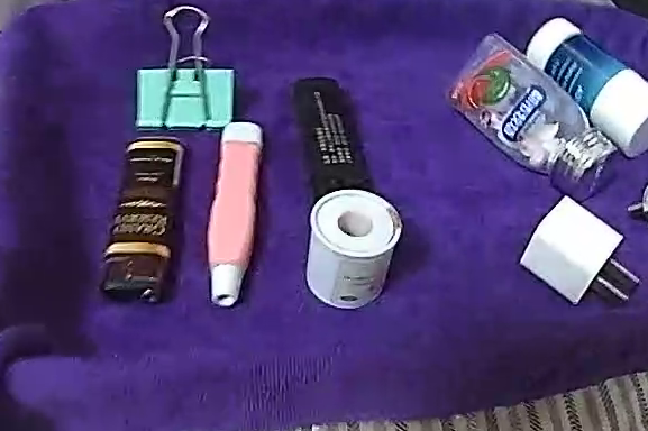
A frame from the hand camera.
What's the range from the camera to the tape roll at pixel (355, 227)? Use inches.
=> The tape roll at pixel (355, 227) sits about 9.3 inches away.
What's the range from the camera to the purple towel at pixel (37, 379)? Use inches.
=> The purple towel at pixel (37, 379) sits about 7.3 inches away.
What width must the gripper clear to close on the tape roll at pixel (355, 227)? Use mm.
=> 27 millimeters
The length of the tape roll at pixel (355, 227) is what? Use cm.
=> Best guess, 4.1 centimeters.
